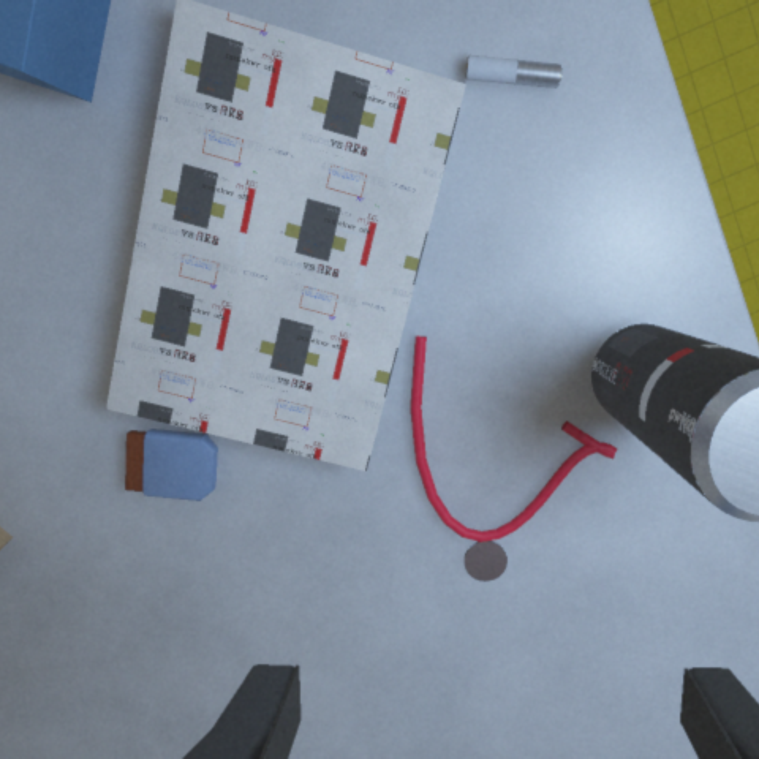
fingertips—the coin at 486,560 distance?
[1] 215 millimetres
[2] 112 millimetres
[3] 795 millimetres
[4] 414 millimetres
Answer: [1] 215 millimetres
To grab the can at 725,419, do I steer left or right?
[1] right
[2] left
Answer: [1] right
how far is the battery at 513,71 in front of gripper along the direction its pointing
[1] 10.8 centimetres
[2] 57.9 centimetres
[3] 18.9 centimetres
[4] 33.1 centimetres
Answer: [3] 18.9 centimetres
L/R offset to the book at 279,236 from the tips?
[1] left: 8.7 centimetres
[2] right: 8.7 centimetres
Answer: [1] left: 8.7 centimetres
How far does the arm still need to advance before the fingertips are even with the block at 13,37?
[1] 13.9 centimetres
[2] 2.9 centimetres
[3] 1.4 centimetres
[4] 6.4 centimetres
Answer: [1] 13.9 centimetres
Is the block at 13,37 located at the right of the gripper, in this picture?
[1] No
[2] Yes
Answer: [1] No
